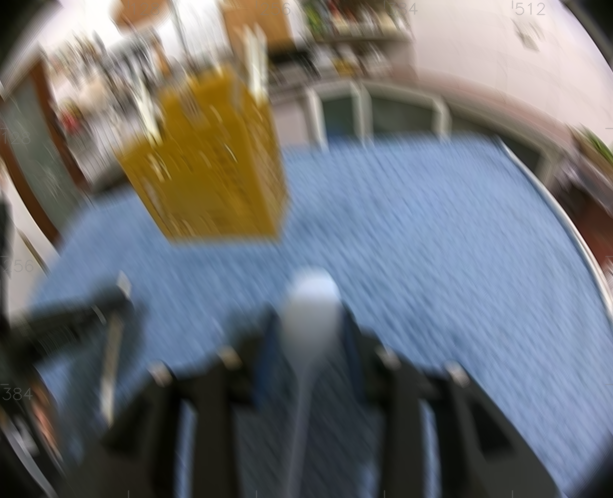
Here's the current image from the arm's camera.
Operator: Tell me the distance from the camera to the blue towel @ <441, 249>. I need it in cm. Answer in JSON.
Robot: {"value_cm": 19.2}
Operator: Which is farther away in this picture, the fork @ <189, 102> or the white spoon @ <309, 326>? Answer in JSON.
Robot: {"value": "fork"}
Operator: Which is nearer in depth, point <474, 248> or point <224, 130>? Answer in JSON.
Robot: {"value": "point <224, 130>"}
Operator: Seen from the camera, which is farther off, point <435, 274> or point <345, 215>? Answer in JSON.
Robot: {"value": "point <345, 215>"}
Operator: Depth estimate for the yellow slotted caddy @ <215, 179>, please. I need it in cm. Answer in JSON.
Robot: {"value_cm": 18.7}
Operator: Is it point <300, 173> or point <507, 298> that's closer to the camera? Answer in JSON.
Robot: {"value": "point <507, 298>"}
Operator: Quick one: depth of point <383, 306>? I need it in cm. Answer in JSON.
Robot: {"value_cm": 16.7}
